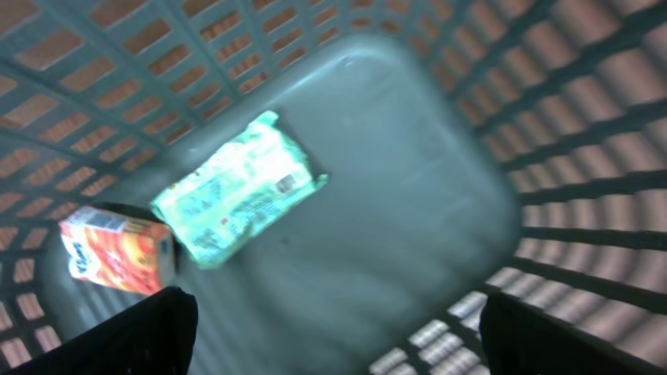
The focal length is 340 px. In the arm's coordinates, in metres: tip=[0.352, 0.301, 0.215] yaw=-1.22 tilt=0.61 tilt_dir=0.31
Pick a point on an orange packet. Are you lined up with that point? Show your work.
Orange packet: pixel (119, 246)
Spot straight below the gripper: (327, 262)
Error right in the picture ≈ -0.152 m
Error up in the picture ≈ 0.013 m
Picture right, in the arm's axes = (cos(yaw), sin(yaw)) = (cos(-1.22), sin(-1.22)) = (0.344, -0.939)
Picture up, in the arm's axes = (-sin(yaw), cos(yaw)) = (0.939, 0.344)
Move = error right * picture right + error up * picture up = -0.152 * (0.344, -0.939) + 0.013 * (0.939, 0.344) = (-0.040, 0.147) m
New position = tip + move = (0.352, 0.301) + (-0.040, 0.147) = (0.312, 0.448) m
Length of the move = sqrt((-0.040)^2 + 0.147^2) = 0.152 m
Lined up (within 0.02 m)? 0.152 >= 0.02, so no
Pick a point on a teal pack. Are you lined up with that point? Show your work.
Teal pack: pixel (253, 180)
Spot straight below the gripper: (327, 262)
Error right in the picture ≈ -0.059 m
Error up in the picture ≈ 0.064 m
Picture right, in the arm's axes = (cos(yaw), sin(yaw)) = (cos(-1.22), sin(-1.22)) = (0.344, -0.939)
Picture up, in the arm's axes = (-sin(yaw), cos(yaw)) = (0.939, 0.344)
Move = error right * picture right + error up * picture up = -0.059 * (0.344, -0.939) + 0.064 * (0.939, 0.344) = (0.040, 0.077) m
New position = tip + move = (0.352, 0.301) + (0.040, 0.077) = (0.392, 0.378) m
Length of the move = sqrt(0.040^2 + 0.077^2) = 0.087 m
Lined up (within 0.02 m)? 0.087 >= 0.02, so no
